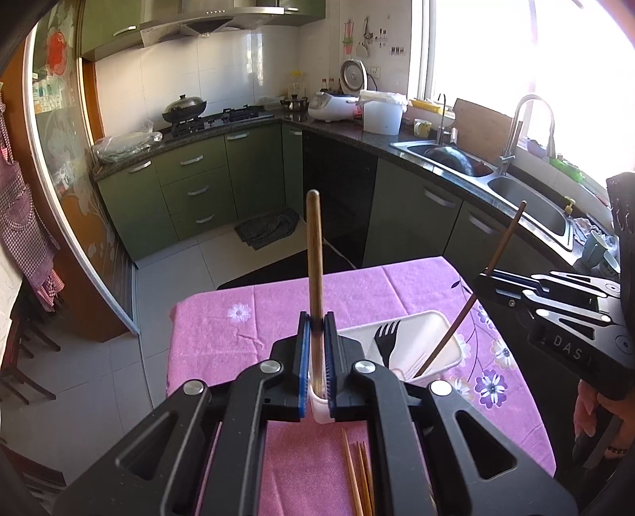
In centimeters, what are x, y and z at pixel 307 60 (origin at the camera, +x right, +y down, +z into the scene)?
(-6.2, -167.8, 155.3)

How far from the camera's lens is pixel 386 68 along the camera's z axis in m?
1.15

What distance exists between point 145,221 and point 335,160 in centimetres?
126.4

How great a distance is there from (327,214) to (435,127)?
0.83 metres

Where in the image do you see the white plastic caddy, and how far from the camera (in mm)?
[401, 345], 236 mm

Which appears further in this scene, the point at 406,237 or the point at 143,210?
the point at 143,210

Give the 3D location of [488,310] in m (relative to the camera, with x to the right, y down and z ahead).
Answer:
(0.615, 0.178, 0.696)

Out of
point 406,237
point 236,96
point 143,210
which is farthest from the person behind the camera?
point 236,96

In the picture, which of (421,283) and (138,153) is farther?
(138,153)

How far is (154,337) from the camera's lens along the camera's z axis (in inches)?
43.27

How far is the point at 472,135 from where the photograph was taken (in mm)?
911

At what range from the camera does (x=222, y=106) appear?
1.59 meters

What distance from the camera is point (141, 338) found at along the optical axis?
1079 mm

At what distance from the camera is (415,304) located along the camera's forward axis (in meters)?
0.42

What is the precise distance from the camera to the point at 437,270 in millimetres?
487

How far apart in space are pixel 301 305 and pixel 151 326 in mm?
1214

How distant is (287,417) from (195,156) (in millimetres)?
1580

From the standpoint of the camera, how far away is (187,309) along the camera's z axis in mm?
411

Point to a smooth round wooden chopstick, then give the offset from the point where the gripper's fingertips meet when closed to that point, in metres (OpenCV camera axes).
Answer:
[314, 254], offset (0.000, -0.037, -0.016)
